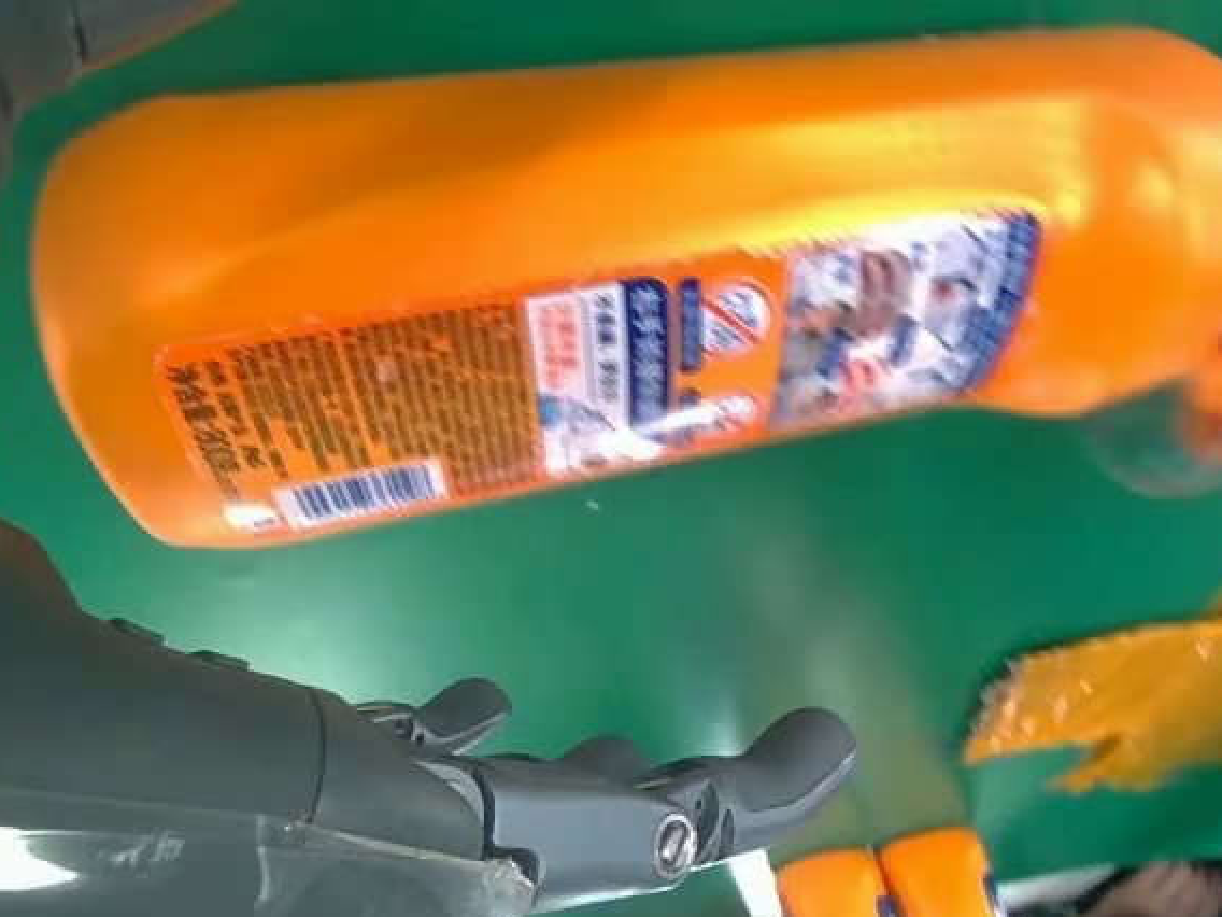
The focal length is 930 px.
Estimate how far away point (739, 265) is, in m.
0.167
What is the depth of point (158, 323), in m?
0.152
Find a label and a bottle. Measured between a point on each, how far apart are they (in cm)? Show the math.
Label: at (351, 420), depth ≈ 17.0 cm
Bottle: at (416, 295), depth ≈ 15.8 cm
Difference across the image ≈ 2.5 cm
Depth difference = 17.0 - 15.8 = 1.2 cm
Straight-line distance = sqrt(difference across the image^2 + depth difference^2) = sqrt(2.5^2 + 1.2^2) = 2.8 cm
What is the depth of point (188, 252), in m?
0.151
